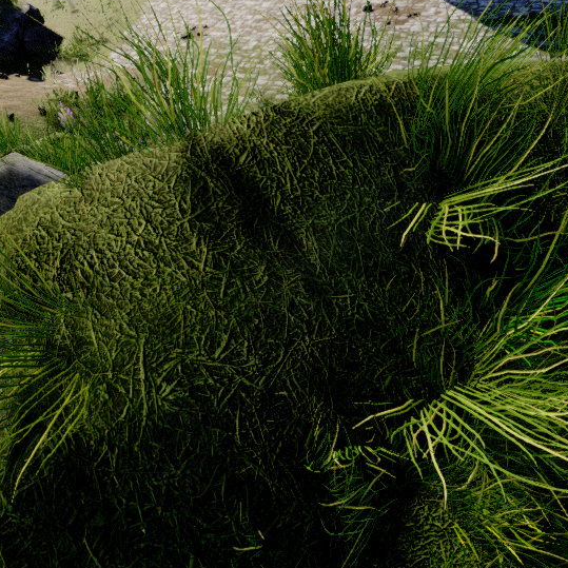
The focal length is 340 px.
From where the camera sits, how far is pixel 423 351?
76.2 inches

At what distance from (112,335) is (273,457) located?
97 centimetres

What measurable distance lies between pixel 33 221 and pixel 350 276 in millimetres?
1922

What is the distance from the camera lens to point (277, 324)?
5.69ft

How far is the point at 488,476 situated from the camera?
1767mm

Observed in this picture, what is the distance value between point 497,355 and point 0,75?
16.3 meters

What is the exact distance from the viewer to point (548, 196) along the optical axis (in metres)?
2.53

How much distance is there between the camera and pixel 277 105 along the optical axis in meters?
2.24

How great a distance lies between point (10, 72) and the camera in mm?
12868

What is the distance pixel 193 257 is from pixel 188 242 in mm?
95

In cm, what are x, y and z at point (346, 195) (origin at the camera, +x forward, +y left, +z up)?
(211, -39, 54)

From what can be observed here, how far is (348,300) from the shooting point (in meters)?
1.88

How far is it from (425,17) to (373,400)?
14.3 m

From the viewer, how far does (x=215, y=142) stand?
6.90 ft

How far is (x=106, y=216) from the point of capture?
198cm

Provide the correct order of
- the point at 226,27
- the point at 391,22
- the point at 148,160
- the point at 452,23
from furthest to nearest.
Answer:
the point at 226,27
the point at 391,22
the point at 452,23
the point at 148,160

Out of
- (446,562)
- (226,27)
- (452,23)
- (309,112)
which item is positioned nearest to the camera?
(446,562)

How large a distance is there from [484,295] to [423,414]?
918 mm

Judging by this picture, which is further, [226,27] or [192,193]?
[226,27]

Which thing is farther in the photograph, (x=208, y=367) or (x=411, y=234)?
(x=411, y=234)

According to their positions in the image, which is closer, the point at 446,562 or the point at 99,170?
the point at 446,562

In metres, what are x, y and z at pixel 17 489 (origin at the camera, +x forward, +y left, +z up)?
(1.38, 1.10, -0.85)

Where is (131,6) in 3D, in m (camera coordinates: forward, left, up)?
(17.45, 7.35, 13.33)
